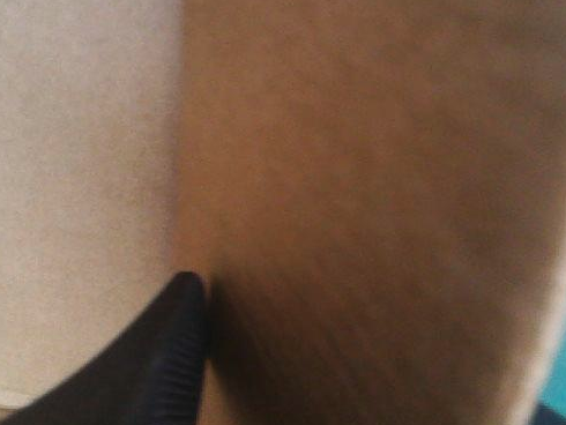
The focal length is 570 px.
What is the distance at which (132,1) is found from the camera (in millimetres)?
142

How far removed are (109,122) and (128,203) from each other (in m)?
0.023

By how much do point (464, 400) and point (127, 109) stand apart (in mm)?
112

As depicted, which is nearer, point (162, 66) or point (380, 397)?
point (380, 397)

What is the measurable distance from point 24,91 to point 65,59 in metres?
0.014

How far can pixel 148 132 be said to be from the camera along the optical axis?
15.4 centimetres

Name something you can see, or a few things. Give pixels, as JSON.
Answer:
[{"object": "brown board", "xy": [377, 168]}]

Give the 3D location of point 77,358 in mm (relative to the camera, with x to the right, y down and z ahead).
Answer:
(-62, 44, 177)

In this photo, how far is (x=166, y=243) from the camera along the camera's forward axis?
16.4 centimetres

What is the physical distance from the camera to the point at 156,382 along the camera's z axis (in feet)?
0.269

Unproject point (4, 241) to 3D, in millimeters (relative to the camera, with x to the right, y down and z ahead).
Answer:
(-79, 8, 164)

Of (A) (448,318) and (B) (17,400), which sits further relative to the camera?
(B) (17,400)

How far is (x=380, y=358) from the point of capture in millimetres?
93

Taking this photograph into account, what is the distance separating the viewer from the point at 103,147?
0.155 m

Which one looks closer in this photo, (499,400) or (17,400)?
(499,400)

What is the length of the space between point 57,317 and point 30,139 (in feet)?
0.176

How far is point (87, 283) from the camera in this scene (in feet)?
0.554

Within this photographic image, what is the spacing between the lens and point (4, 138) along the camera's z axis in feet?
0.507
